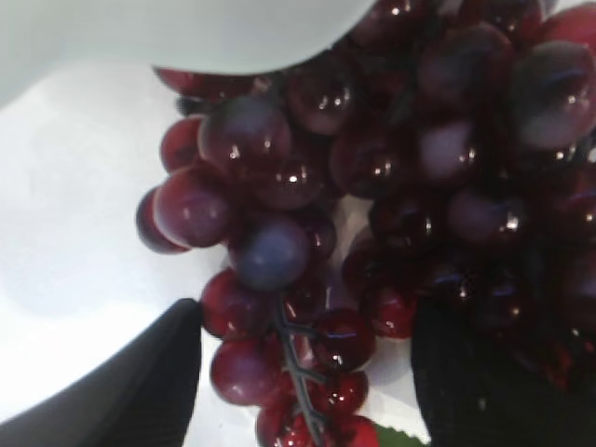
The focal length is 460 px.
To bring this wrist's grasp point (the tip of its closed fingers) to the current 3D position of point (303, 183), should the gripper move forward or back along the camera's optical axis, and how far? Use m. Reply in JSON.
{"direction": "back", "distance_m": 0.022}

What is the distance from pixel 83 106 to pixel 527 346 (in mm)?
127

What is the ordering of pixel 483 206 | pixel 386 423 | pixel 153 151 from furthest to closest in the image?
pixel 386 423
pixel 153 151
pixel 483 206

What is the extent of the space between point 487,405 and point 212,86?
8.6 cm

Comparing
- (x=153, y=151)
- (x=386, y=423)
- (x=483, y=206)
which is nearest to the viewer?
(x=483, y=206)

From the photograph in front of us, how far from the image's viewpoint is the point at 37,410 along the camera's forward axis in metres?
0.071

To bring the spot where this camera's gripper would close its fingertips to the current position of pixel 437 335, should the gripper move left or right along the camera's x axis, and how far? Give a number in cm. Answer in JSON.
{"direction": "right", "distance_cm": 2.8}

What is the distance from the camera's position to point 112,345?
5.65 inches

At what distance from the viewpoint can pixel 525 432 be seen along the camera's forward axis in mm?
65

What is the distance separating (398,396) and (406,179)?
8.5 cm

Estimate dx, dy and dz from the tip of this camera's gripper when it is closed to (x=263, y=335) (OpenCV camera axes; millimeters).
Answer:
(-11, 1, -3)

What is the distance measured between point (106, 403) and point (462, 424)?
0.064 m

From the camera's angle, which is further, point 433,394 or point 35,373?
point 35,373

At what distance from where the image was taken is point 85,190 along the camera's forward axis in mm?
134

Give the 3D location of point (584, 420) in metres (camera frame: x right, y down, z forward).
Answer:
(0.042, 0.031, 0.068)

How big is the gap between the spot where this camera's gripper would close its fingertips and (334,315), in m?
0.008

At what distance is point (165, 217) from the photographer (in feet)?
0.313

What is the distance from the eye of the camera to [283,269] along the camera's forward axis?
101mm

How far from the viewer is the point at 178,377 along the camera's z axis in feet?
0.327

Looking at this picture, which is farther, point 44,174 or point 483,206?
point 44,174

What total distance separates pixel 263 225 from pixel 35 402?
0.348 ft

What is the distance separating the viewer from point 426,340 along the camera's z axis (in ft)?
0.348

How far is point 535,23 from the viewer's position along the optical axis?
0.330ft

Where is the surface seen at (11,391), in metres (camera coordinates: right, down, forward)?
(-0.090, 0.058, 0.146)

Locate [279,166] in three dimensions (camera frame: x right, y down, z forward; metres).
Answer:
(-0.004, -0.009, 0.095)

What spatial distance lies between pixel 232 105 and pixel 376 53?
1.41 inches

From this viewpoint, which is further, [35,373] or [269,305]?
[35,373]
